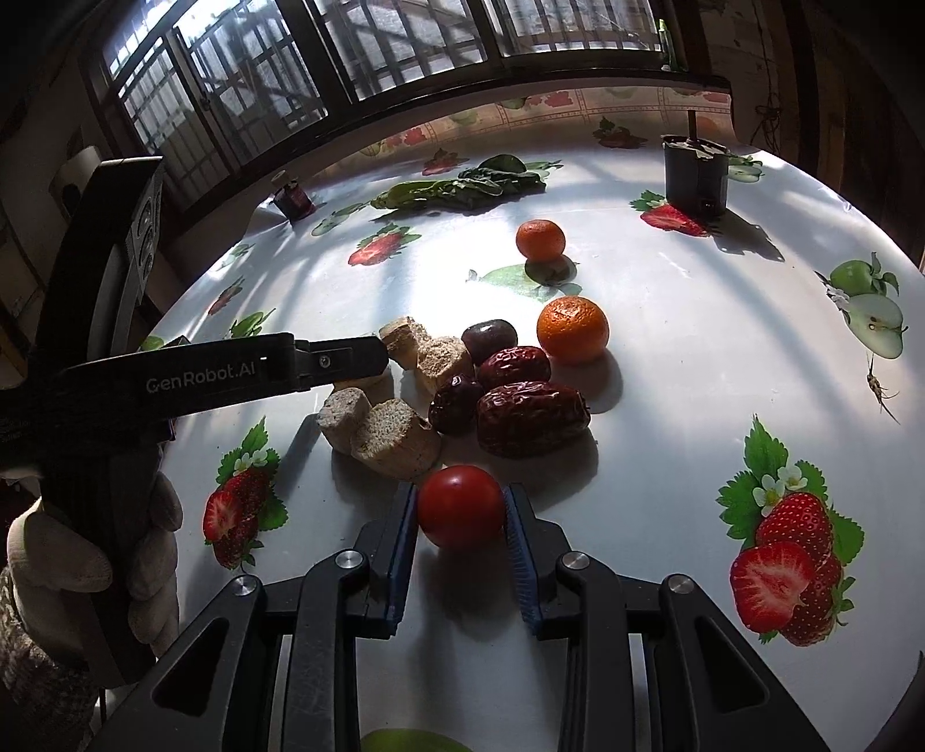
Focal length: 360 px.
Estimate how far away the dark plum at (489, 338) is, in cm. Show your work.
Physical size ≈ 2.3 cm
Edge pixels: (467, 349), (513, 327)
Size in pixels = √((513 − 467)² + (349 − 327)²) = 51 px
Distance = focal length × physical size / size in pixels = 360 × 2.3 / 51 = 16.2 cm
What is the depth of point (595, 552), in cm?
10.5
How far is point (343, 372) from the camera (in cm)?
14.1
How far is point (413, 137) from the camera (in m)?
0.47
